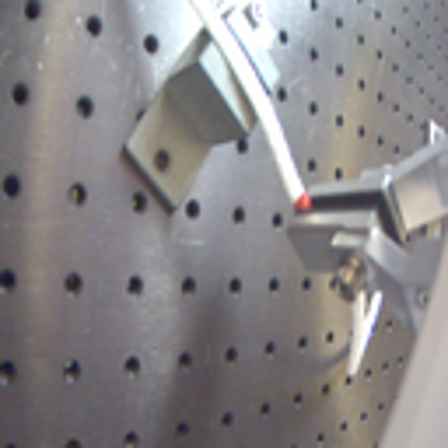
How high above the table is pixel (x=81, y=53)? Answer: Its height is 0 mm.
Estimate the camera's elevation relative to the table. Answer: It's 135 mm up.
